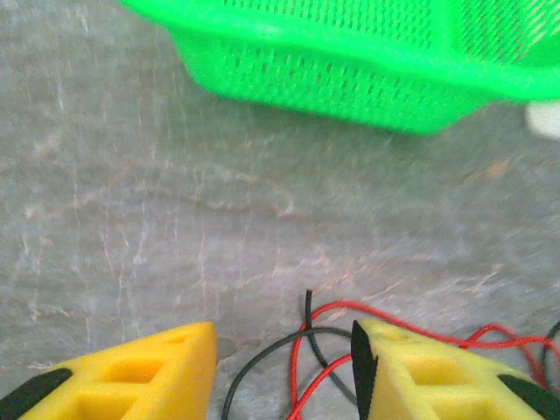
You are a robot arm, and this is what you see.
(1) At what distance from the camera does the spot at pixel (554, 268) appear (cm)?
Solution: Around 22.7 cm.
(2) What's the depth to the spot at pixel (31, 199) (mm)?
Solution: Around 202 mm.
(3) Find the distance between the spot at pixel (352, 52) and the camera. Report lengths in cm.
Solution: Around 14.2 cm.
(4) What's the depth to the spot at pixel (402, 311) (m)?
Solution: Around 0.206 m.
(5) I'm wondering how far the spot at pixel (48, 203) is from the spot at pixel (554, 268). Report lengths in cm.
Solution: Around 32.4 cm.
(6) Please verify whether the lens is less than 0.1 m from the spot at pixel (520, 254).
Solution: No.
